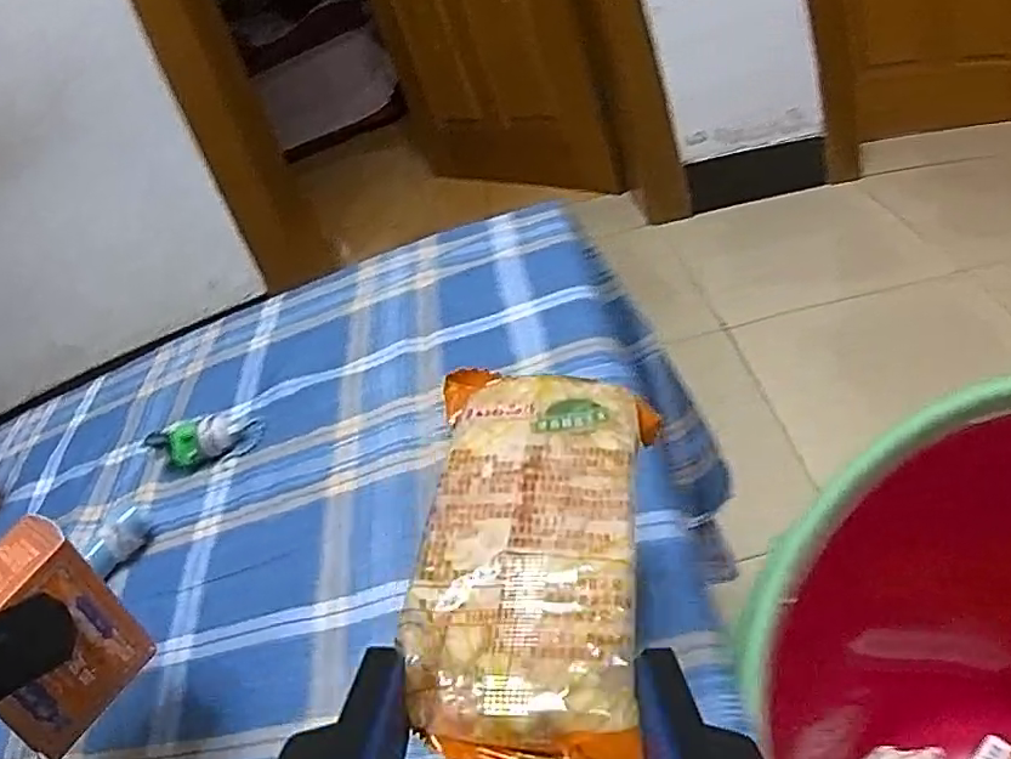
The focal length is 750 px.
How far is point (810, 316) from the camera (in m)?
1.222
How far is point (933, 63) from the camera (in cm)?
153.3
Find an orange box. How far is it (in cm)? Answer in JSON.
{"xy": [51, 713], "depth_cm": 16.4}
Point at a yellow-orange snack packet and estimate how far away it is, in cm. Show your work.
Position in the image: (516, 626)
Edges: (411, 582), (634, 591)
Apparent span = sqrt((634 - 411)^2 + (591 - 582)^2) = 223 px
Real span: about 3.9 cm
Depth = focal length * real span / apparent span = 750 * 3.9 / 223 = 13.1 cm
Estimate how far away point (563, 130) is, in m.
1.772
